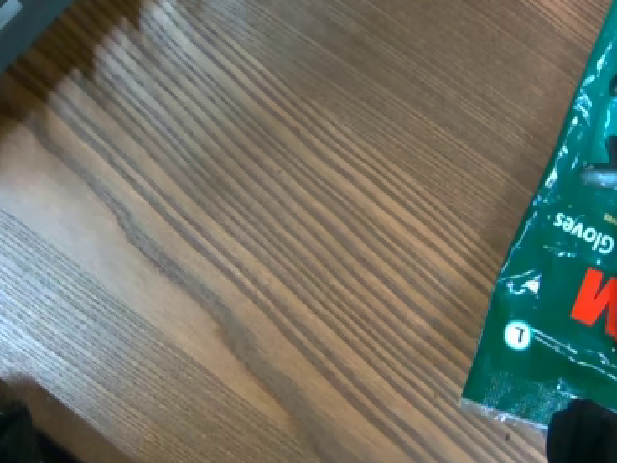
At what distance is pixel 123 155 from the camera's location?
30.0 centimetres

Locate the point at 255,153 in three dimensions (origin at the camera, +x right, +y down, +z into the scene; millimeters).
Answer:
(-29, -43, 301)

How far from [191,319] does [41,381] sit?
0.292 ft

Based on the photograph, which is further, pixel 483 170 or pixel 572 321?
pixel 483 170

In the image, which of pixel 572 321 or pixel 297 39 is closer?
pixel 572 321

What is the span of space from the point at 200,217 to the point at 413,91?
0.449 ft

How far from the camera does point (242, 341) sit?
0.296 metres

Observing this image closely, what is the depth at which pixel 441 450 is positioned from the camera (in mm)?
295

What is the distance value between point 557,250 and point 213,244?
18.3 centimetres

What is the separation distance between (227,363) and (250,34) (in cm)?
18.2

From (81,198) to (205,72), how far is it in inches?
3.84

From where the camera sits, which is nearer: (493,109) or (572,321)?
(572,321)

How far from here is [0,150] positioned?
299mm

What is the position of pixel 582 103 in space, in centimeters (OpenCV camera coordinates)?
(14.7, -6.9, 29.2)

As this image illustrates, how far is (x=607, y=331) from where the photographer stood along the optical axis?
281 mm

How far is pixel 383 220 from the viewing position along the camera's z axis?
0.986ft

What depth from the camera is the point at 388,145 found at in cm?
30.2

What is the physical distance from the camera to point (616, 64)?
0.951 feet

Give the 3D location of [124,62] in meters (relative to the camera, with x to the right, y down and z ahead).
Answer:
(-0.102, -0.094, 0.302)

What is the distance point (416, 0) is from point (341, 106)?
0.074m

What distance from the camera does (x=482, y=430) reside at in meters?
0.296
